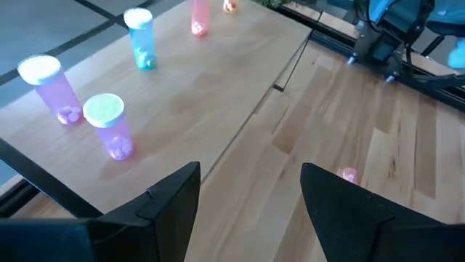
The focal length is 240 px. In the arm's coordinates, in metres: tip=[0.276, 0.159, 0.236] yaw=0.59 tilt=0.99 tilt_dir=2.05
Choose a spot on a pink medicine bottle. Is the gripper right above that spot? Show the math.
Pink medicine bottle: pixel (104, 106)
Spot straight below the gripper: (212, 259)
Offset right in the image ≈ -0.098 m
Offset up in the image ≈ 0.064 m
Image right, in the arm's axes = (cos(yaw), sin(yaw)) = (cos(0.59), sin(0.59)) = (0.831, 0.556)
Image up, in the arm's axes = (-sin(yaw), cos(yaw)) = (-0.556, 0.831)
Move = offset right · image right + offset up · image up = -0.098 · (0.831, 0.556) + 0.064 · (-0.556, 0.831) = (-0.117, -0.001) m
Target = tip + move = (0.276, 0.159) + (-0.117, -0.001) = (0.159, 0.158) m
Length of the move = √((-0.117)² + (-0.001)²) = 0.117 m
Lined up (within 0.02 m)? 0.117 ≥ 0.02, so no
